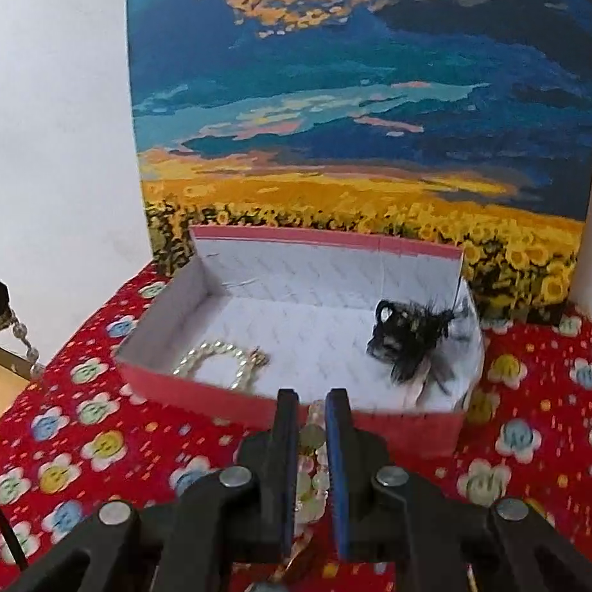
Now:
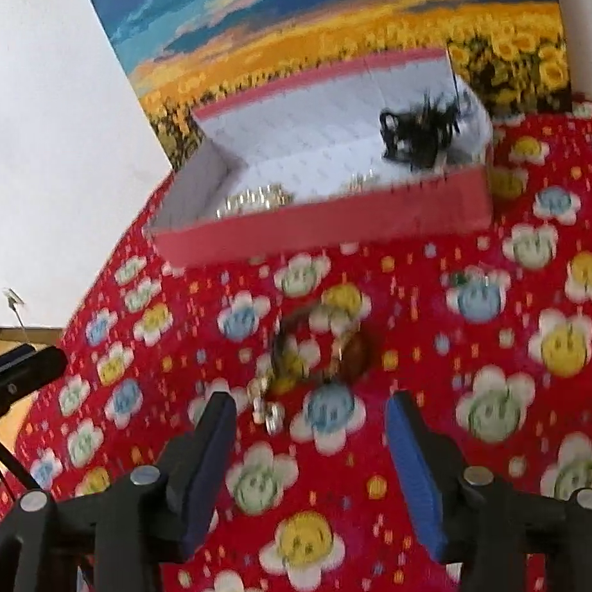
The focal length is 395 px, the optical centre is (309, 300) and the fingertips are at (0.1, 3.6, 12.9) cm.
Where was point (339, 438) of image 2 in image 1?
out of view
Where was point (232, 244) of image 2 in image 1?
[197, 401]
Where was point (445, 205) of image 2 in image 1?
[417, 433]
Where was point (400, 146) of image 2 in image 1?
[387, 341]
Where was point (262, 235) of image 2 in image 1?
[229, 406]
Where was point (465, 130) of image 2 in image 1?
[453, 333]
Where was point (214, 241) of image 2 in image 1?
[179, 391]
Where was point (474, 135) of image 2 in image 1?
[460, 342]
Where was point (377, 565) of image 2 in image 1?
out of view
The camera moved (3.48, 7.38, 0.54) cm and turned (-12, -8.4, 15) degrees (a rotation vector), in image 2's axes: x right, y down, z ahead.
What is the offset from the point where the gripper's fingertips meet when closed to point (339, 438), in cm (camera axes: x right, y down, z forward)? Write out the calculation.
Match in image 1: out of view, so can't triangulate
Depth: about 19.5 cm
Right of the camera: about 1.5 cm
Down from the camera: about 7.1 cm
From the fingertips = (right, down, depth) - fingertips = (1.5, 7.1, 19.5) - (0.1, 3.6, 12.9) = (1.4, 3.5, 6.6) cm
Between the fingers? no
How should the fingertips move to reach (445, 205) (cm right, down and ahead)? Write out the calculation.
Match in image 1: (417, 433)
Lens distortion: too large to triangulate
Depth: about 23.9 cm
Right of the camera: about 8.8 cm
Down from the camera: about -6.2 cm
From the fingertips = (right, down, depth) - fingertips = (8.8, -6.2, 23.9) - (0.1, 3.6, 12.9) = (8.7, -9.8, 11.0) cm
Between the fingers? no
